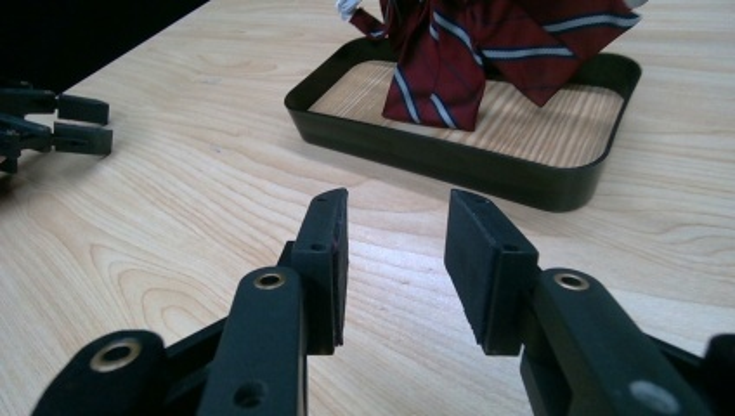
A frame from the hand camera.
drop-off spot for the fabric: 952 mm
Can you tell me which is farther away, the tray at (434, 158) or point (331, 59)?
Point (331, 59)
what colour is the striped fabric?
dark red with pale blue-grey stripes
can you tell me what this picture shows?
a robot gripper with its black jaws open is in front of a shallow, dark-rimmed tray with striped fabric in it, and another black gripper is partly in view at the left.
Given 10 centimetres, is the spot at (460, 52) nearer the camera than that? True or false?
False
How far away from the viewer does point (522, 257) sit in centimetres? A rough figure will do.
~7 centimetres
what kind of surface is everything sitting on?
it's all on a light surface with a wood grain pattern.
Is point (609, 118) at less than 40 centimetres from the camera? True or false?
True
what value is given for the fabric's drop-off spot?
the drop-off spot for the fabric is given as 952 mm.
